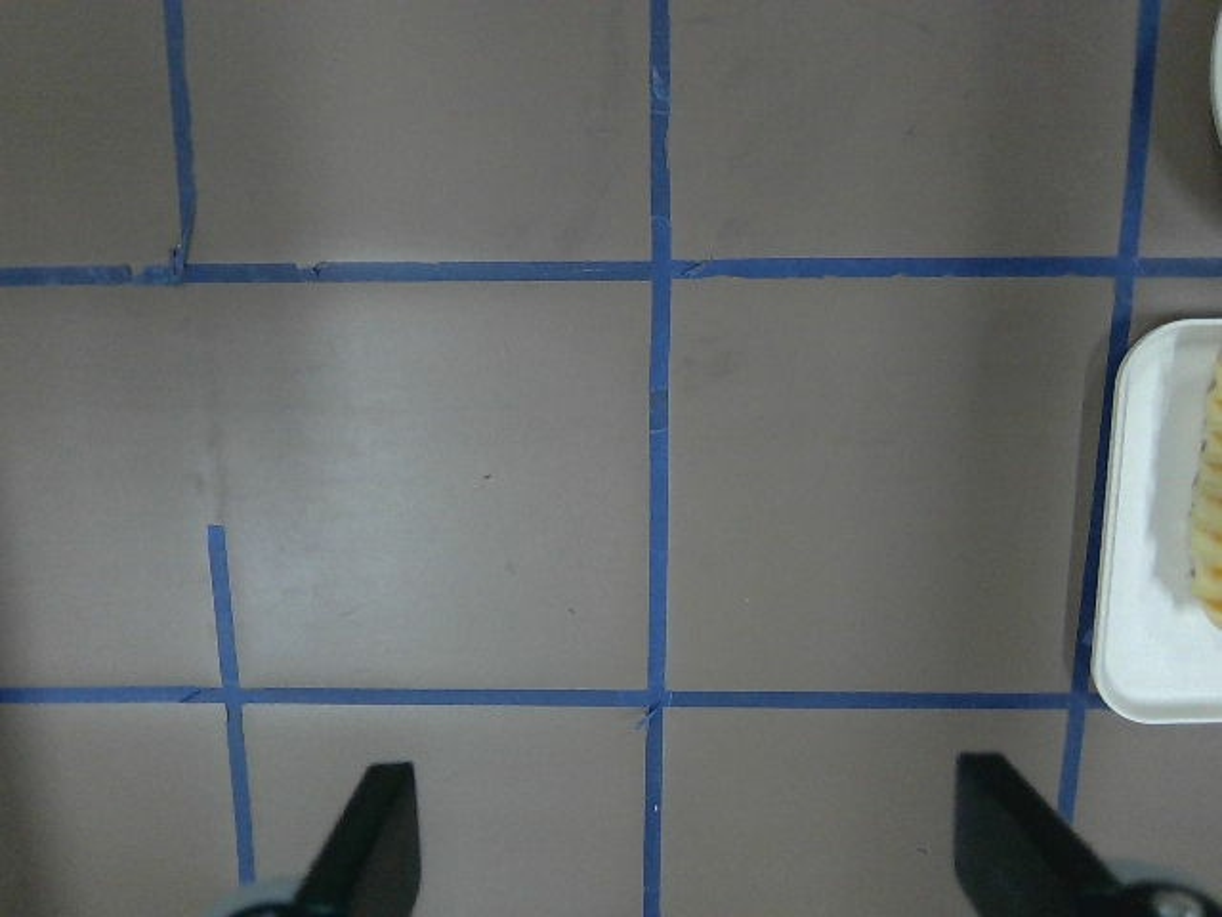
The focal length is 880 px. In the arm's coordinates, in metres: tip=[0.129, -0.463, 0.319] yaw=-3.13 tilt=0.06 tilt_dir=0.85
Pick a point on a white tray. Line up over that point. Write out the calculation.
White tray: pixel (1156, 667)
Going straight down, the gripper lands at: (662, 484)
Gap right in the image ~ 0.275 m
Gap up in the image ~ -0.108 m
Image right, in the arm's axes = (cos(yaw), sin(yaw)) = (cos(-3.13), sin(-3.13)) = (-1.000, -0.012)
Image up, in the arm's axes = (-sin(yaw), cos(yaw)) = (0.012, -1.000)
Move = gap right * image right + gap up * image up = 0.275 * (-1.000, -0.012) + (-0.108) * (0.012, -1.000) = (-0.276, 0.105) m
Goal = tip + move = (0.129, -0.463) + (-0.276, 0.105) = (-0.147, -0.358) m
Distance to move = sqrt((-0.276)**2 + 0.105**2) = 0.295 m
Lined up to begin with (within 0.02 m)? 0.295 >= 0.02, so no
